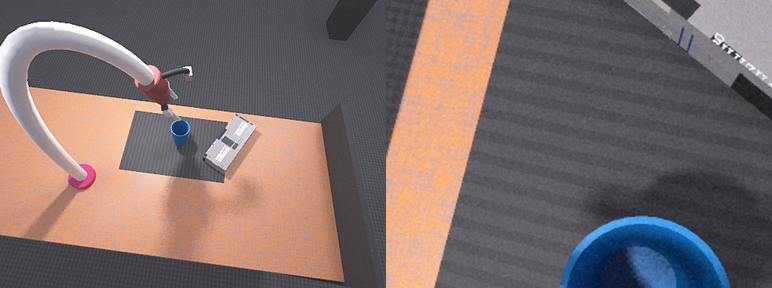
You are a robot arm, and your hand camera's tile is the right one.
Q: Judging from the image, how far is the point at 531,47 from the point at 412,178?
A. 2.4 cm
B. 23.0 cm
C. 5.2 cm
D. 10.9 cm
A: D. 10.9 cm
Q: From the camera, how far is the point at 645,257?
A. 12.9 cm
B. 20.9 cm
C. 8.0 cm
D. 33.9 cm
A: D. 33.9 cm
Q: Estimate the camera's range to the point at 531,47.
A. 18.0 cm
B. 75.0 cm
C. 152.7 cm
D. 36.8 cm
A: D. 36.8 cm
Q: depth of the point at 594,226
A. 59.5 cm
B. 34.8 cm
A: B. 34.8 cm
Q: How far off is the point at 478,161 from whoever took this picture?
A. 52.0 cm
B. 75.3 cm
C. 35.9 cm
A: C. 35.9 cm
